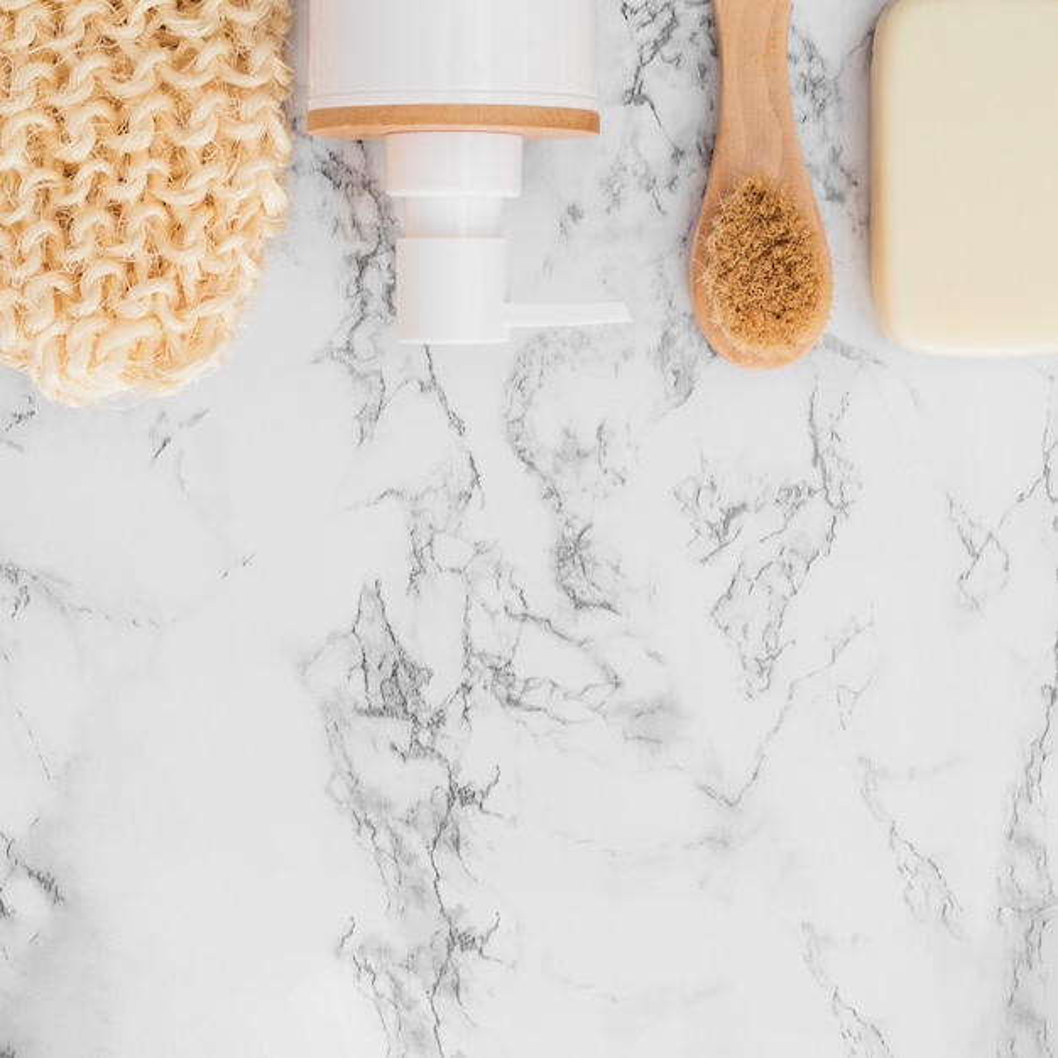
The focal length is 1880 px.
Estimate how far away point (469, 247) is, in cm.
44.8
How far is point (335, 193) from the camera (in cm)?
48.2
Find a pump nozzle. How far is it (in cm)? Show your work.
Position in the image: (463, 242)
Edges: (425, 132), (499, 342)
Size in pixels = √((499 − 425)² + (342 − 132)²) = 223 px
Real size ≈ 5.3 cm
Depth = focal length × real size / size in pixels = 1880 × 5.3 / 223 = 44.7 cm
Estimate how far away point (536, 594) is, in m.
0.50
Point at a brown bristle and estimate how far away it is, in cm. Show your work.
Position in the image: (763, 271)
Edges: (754, 176), (771, 360)
Size in pixels = √((771 − 754)² + (360 − 176)²) = 185 px
Real size ≈ 4.6 cm
Depth = focal length × real size / size in pixels = 1880 × 4.6 / 185 = 46.7 cm
